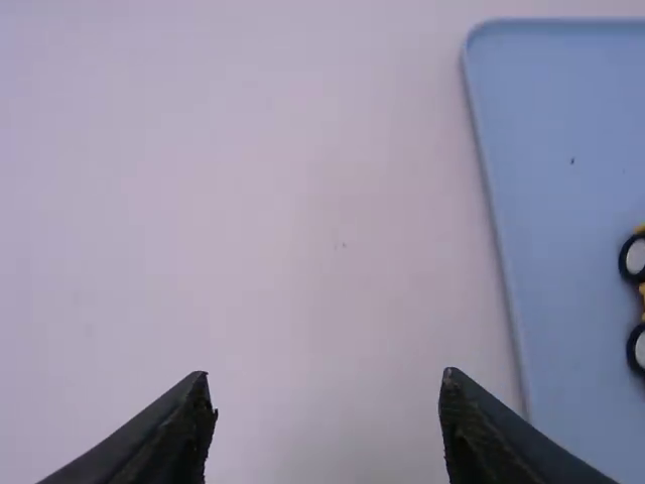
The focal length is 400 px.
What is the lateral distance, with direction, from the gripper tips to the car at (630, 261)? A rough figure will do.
16 centimetres right
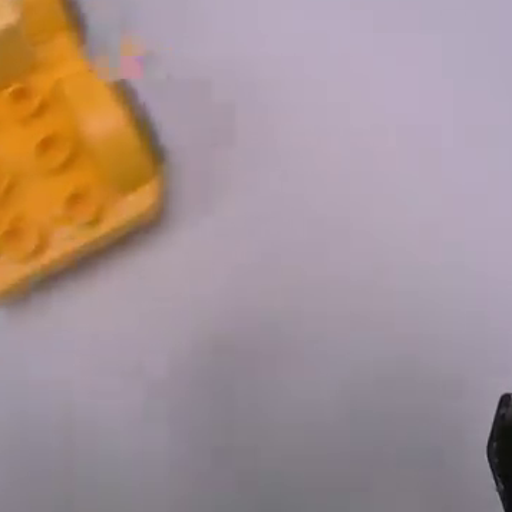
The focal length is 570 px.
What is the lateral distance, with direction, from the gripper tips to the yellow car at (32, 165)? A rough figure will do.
4 centimetres left
